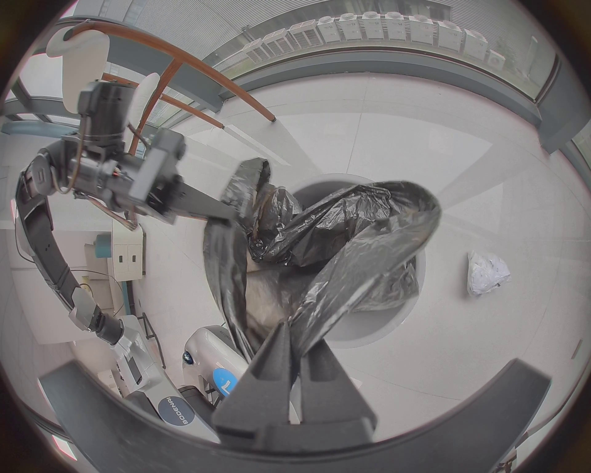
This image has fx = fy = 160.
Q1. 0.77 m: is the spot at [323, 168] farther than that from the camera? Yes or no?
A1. No.

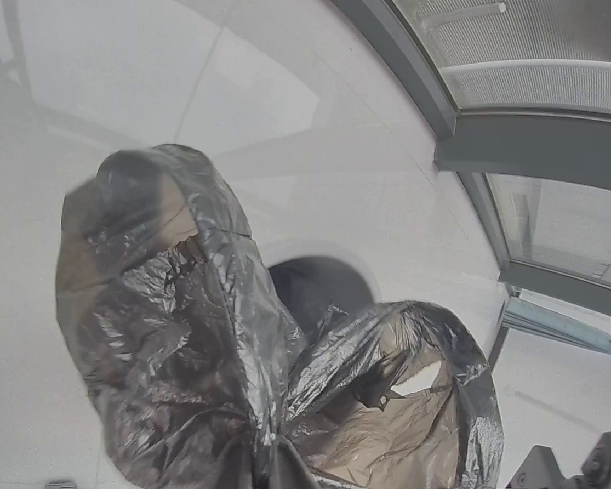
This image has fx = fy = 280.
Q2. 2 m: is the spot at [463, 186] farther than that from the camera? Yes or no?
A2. No.

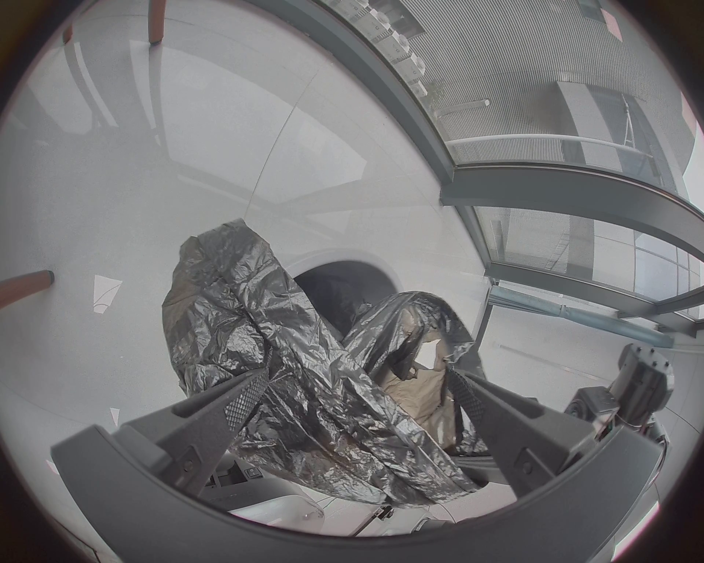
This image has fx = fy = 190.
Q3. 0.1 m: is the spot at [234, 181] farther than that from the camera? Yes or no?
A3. Yes.

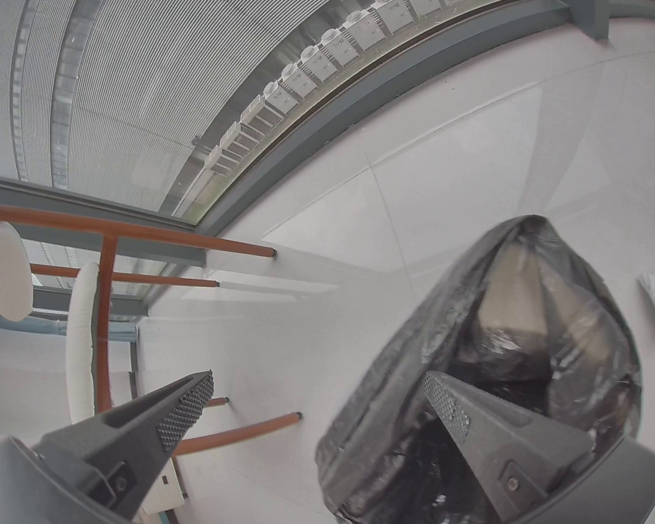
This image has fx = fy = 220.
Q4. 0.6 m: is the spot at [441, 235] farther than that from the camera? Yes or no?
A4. No.

